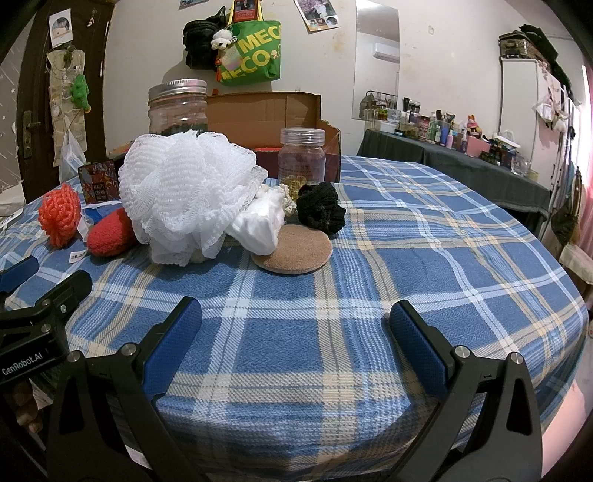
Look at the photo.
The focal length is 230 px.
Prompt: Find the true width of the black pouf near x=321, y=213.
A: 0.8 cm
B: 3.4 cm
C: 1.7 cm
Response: B

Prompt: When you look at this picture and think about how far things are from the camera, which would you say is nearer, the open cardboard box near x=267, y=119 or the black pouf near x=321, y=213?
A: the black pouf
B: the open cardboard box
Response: A

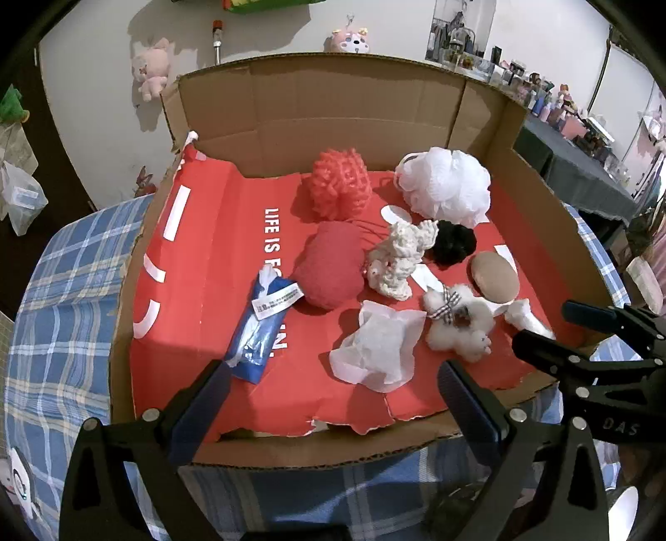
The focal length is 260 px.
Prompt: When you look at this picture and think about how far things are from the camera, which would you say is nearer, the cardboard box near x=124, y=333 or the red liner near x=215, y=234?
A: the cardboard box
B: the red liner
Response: A

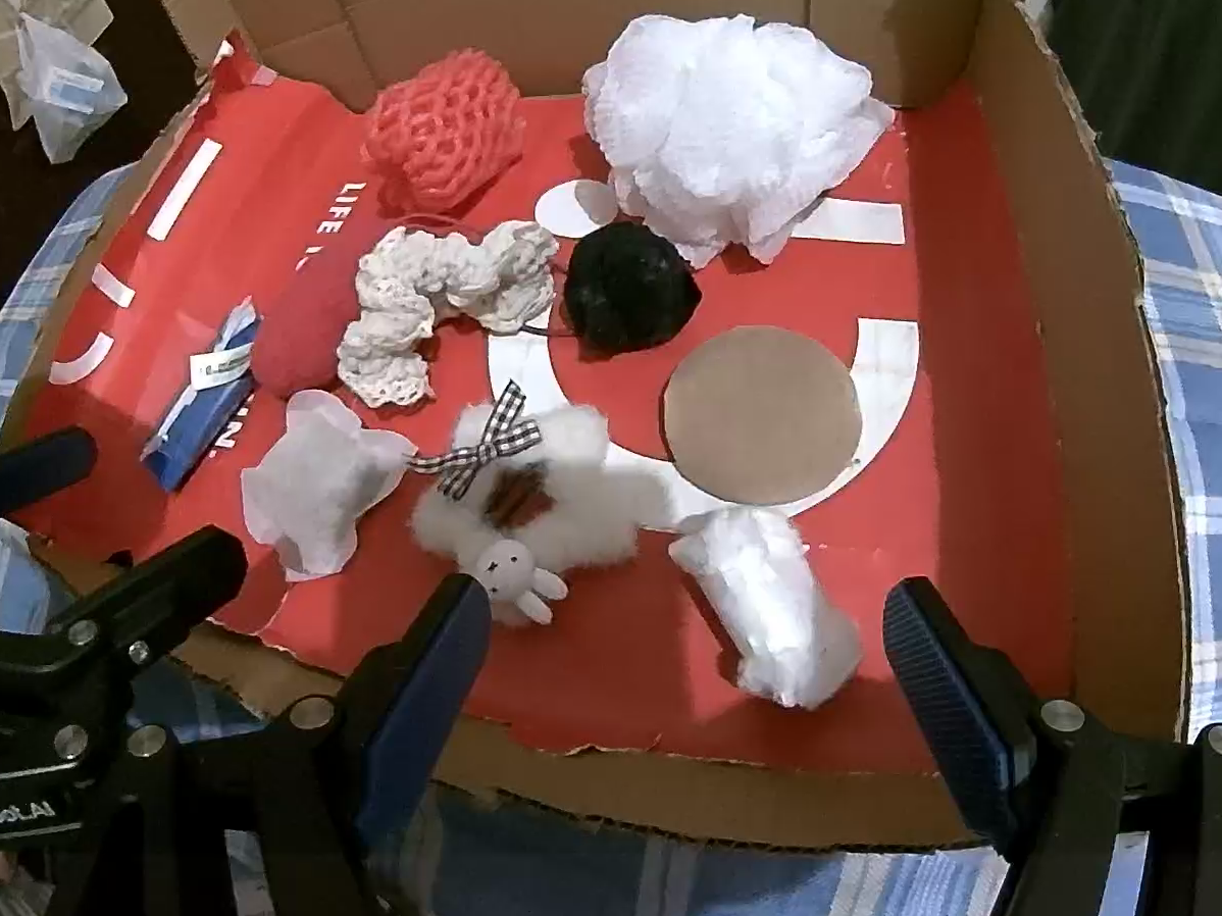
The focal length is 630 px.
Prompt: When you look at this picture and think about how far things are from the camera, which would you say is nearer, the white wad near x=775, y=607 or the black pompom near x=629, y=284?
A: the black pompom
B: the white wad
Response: B

